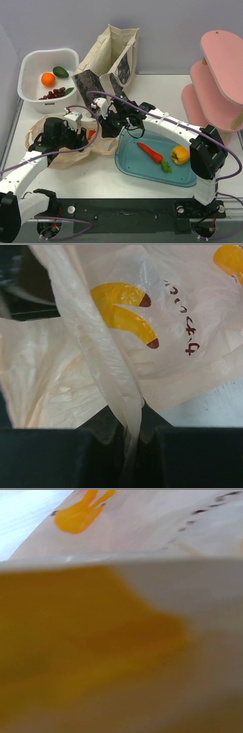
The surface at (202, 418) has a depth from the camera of twenty-six centimetres.
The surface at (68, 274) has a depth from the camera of nine centimetres.
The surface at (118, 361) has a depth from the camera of nine centimetres.
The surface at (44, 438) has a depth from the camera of three centimetres.
